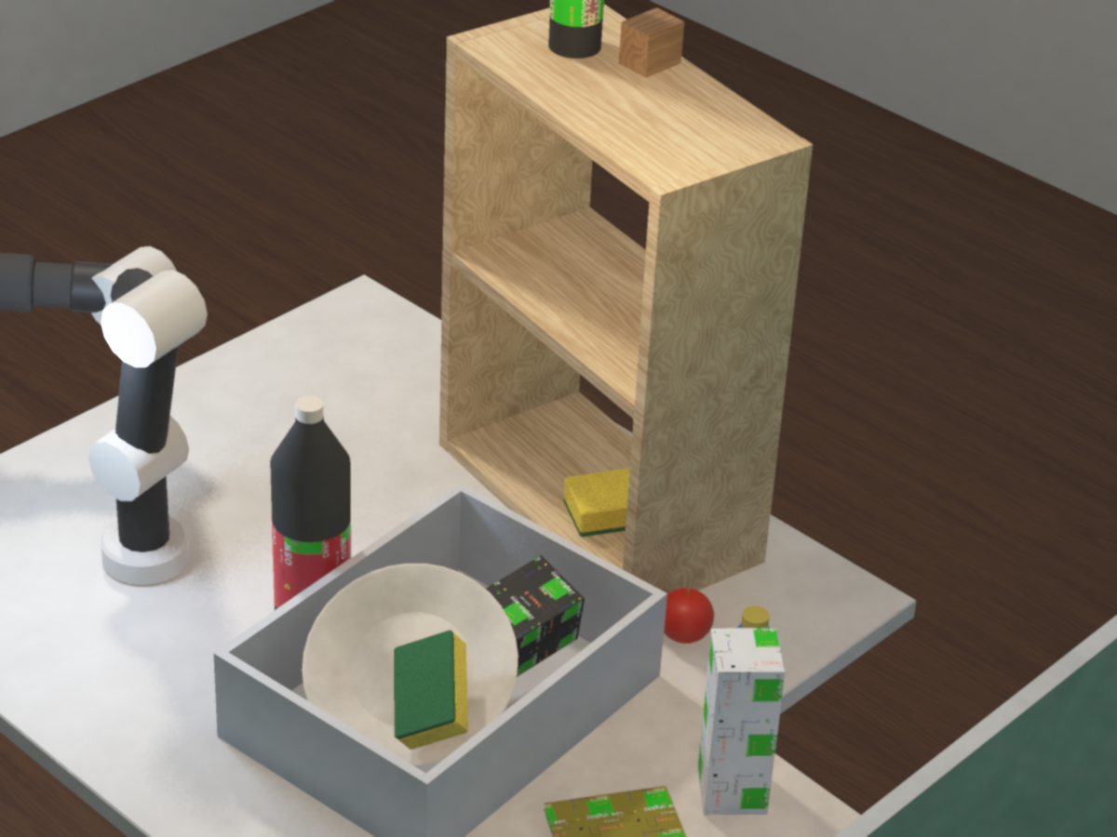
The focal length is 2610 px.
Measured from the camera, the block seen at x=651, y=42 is 9 ft away.
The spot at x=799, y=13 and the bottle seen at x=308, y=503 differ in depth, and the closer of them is the bottle seen at x=308, y=503.
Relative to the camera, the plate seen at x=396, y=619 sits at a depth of 9 ft.
